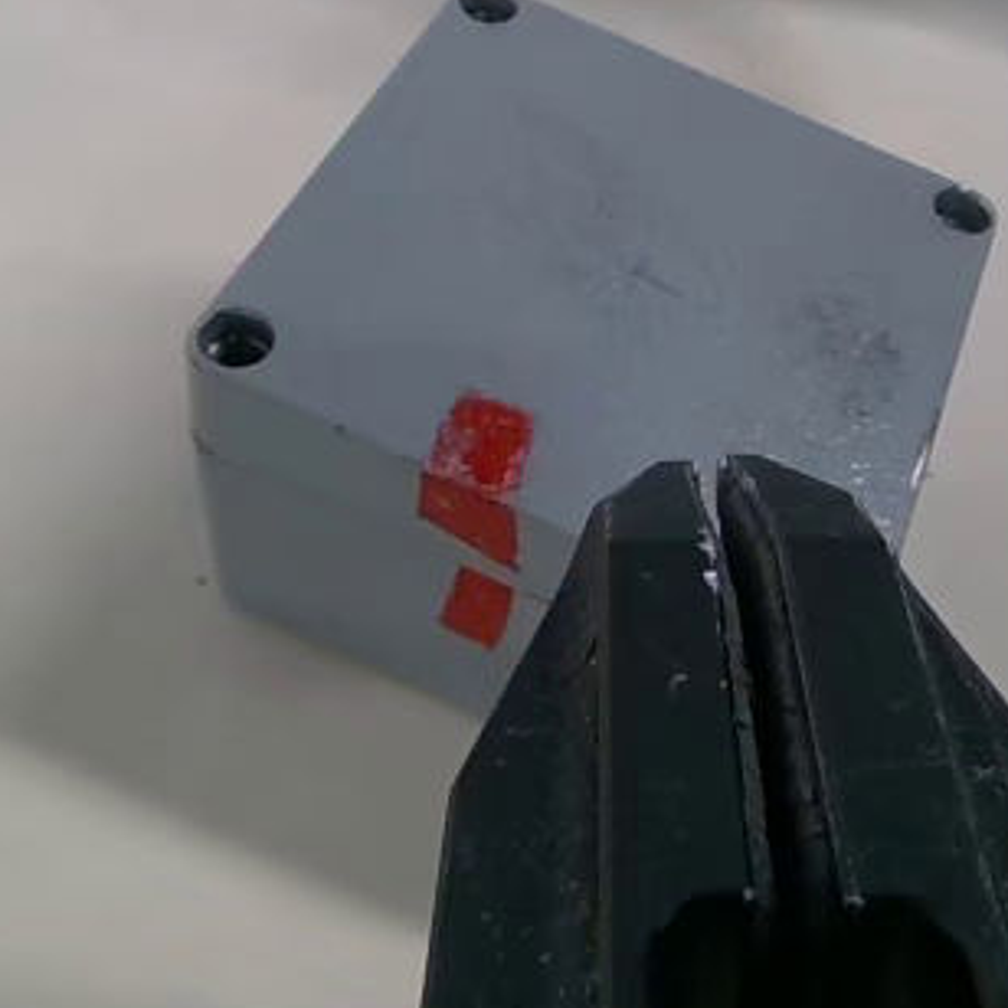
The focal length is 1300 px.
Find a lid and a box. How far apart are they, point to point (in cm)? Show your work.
Lid: pixel (616, 270), depth ≈ 15.1 cm
Box: pixel (325, 548), depth ≈ 14.9 cm
Gap in the image plane ≈ 4.6 cm
Depth gap = 15.1 - 14.9 = 0.2 cm
Total distance = √(gap in the image plane² + depth gap²) = √(4.6² + 0.2²) = 4.6 cm
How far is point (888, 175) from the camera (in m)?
0.17
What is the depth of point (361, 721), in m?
0.16
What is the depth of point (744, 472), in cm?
8.7
